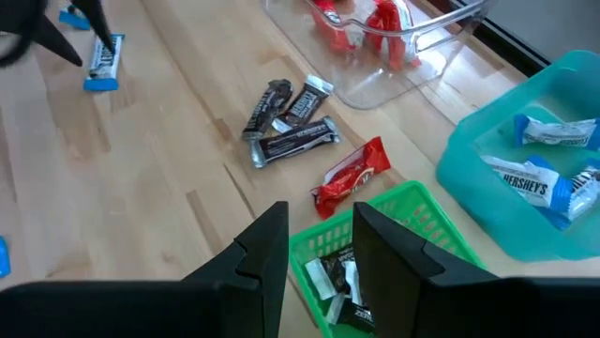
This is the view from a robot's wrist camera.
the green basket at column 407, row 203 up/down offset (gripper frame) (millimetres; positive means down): 54
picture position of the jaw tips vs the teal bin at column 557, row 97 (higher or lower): lower
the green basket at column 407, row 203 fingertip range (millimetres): 149
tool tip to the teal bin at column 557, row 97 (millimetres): 359
